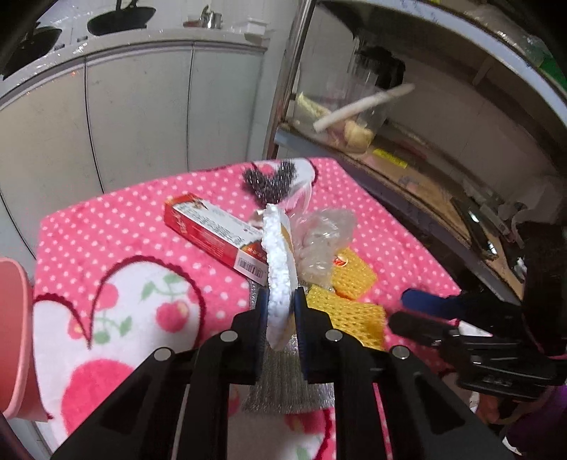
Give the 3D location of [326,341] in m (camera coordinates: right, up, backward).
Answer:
(0.017, -0.039, -0.075)

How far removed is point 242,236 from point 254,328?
12.8cm

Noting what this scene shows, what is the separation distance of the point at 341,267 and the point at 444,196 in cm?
37.3

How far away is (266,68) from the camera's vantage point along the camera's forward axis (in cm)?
78.2

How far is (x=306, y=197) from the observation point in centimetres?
24.8

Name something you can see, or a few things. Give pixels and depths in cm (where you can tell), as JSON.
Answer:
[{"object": "dark scouring ball", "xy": [269, 180], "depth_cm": 26.7}, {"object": "pink bin", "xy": [13, 339]}, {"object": "pink dotted cloth", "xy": [106, 226], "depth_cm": 19.7}, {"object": "red carton", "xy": [212, 233], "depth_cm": 19.3}]

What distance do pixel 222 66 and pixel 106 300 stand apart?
0.909 m

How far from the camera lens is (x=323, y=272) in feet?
0.605

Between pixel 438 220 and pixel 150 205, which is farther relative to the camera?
pixel 438 220

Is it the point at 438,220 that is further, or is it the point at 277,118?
the point at 277,118

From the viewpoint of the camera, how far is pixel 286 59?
0.356 meters

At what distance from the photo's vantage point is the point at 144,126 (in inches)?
22.99

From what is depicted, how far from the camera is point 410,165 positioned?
473 millimetres

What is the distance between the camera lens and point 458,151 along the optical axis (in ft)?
1.675

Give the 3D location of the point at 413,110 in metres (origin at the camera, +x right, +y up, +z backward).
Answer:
(0.453, 0.445, -0.550)

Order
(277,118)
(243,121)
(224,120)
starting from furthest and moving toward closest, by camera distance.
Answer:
1. (243,121)
2. (224,120)
3. (277,118)

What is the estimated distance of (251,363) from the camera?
6.9cm

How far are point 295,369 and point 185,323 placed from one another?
0.095m
